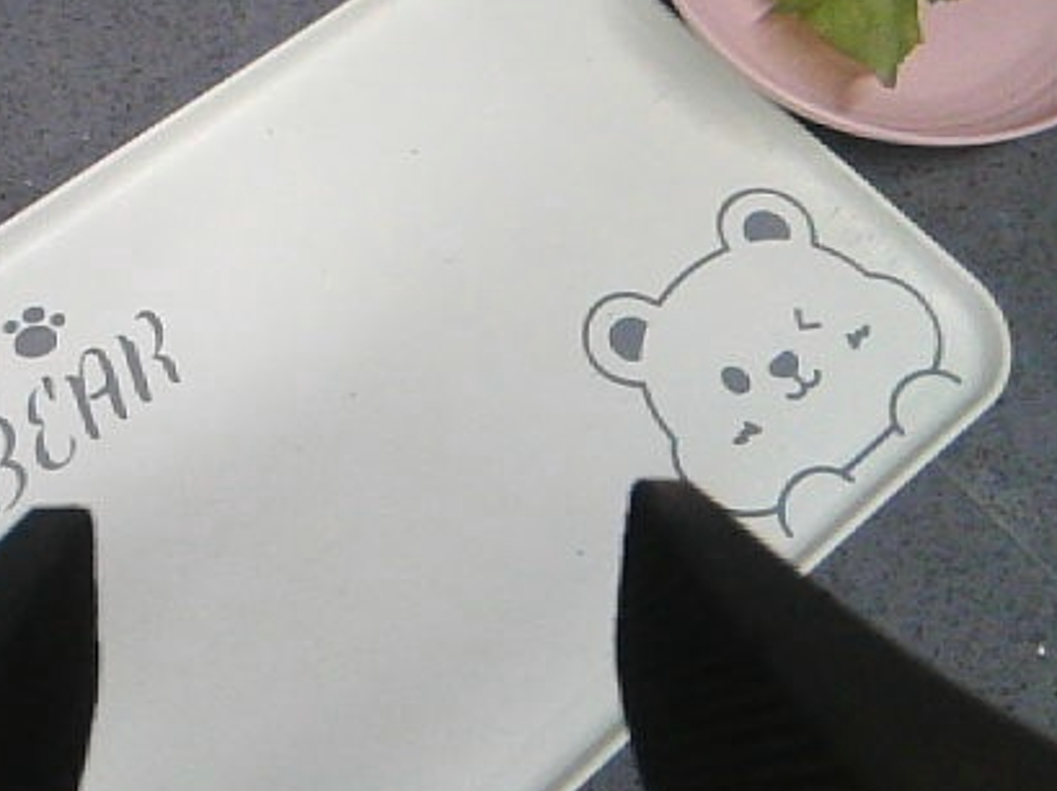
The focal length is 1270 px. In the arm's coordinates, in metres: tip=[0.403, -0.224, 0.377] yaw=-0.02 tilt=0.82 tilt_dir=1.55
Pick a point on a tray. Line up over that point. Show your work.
Tray: at (355, 347)
Spot straight below the gripper: (321, 768)
Gap right in the image ≈ 0.010 m
Gap up in the image ≈ 0.137 m
Image right, in the arm's axes = (cos(yaw), sin(yaw)) = (cos(-0.02), sin(-0.02)) = (1.000, -0.020)
Image up, in the arm's axes = (-sin(yaw), cos(yaw)) = (0.020, 1.000)
Move = gap right × image right + gap up × image up = 0.010 × (1.000, -0.020) + 0.137 × (0.020, 1.000) = (0.013, 0.137) m
Target = tip + move = (0.403, -0.224) + (0.013, 0.137) = (0.416, -0.087) m
Distance to move = √(0.013² + 0.137²) = 0.138 m
Already lined up (within 0.02 m)? 0.138 ≥ 0.02, so no
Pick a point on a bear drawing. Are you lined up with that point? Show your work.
Bear drawing: at (779, 360)
Spot straight below the gripper: (321, 768)
Gap right in the image ≈ 0.159 m
Gap up in the image ≈ 0.134 m
Image right, in the arm's axes = (cos(yaw), sin(yaw)) = (cos(-0.02), sin(-0.02)) = (1.000, -0.020)
Image up, in the arm's axes = (-sin(yaw), cos(yaw)) = (0.020, 1.000)
Move = gap right × image right + gap up × image up = 0.159 × (1.000, -0.020) + 0.134 × (0.020, 1.000) = (0.162, 0.131) m
Target = tip + move = (0.403, -0.224) + (0.162, 0.131) = (0.565, -0.093) m
Distance to move = √(0.162² + 0.131²) = 0.208 m
Lined up (within 0.02 m)? 0.208 ≥ 0.02, so no
